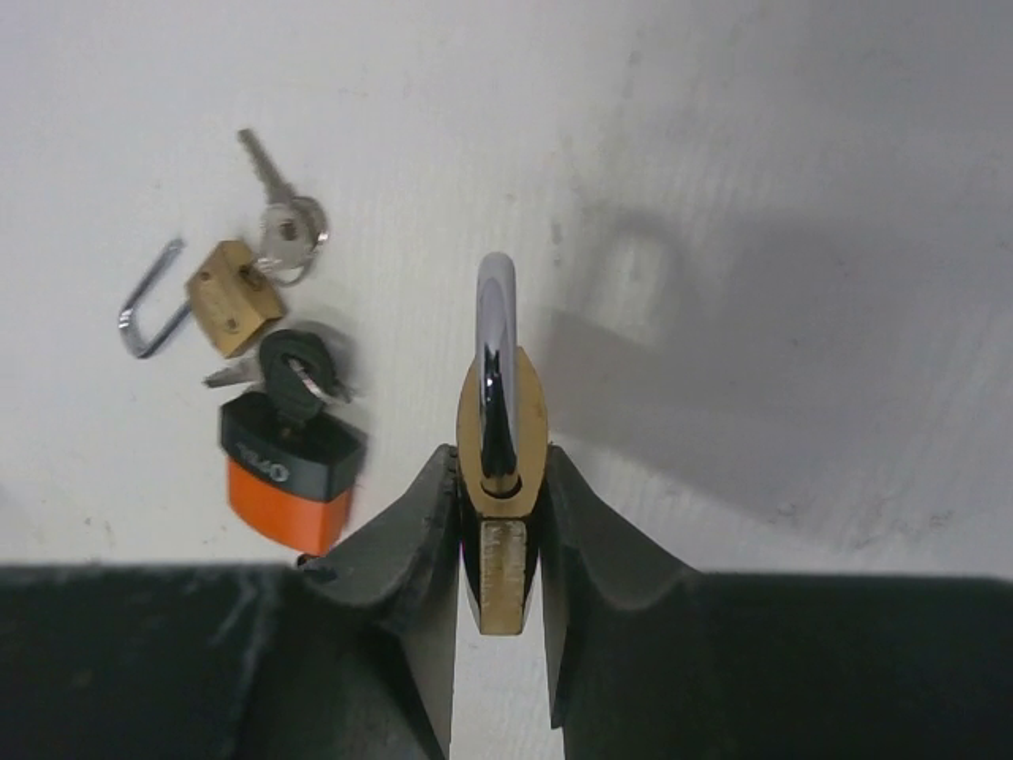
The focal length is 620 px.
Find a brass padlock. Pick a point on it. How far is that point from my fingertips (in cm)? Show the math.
Where the fingertips would meet: pixel (502, 457), depth ≈ 14.9 cm
Brass padlock: pixel (233, 301), depth ≈ 19.3 cm
Forward = object depth - fingertip depth = 19.3 - 14.9 = 4.4 cm
Right of the fingertips ≈ -8.5 cm
Down from the fingertips ≈ -4.4 cm
Total distance = sqrt(forward^2 + right^2 + down^2) = sqrt(4.4^2 + (-8.5)^2 + (-4.4)^2) = 10.5 cm
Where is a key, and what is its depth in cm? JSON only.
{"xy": [293, 220], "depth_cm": 18.2}
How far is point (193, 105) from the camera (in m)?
0.195
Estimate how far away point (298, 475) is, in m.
0.186
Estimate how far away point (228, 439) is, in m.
0.195
